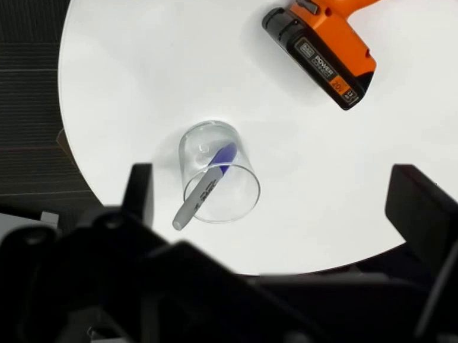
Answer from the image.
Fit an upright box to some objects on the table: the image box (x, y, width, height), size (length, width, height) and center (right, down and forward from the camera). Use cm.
1. clear glass cup: [179, 121, 81, 102], [8.0, 7.4, 8.5], [-1.5, -0.4, 49.8] cm

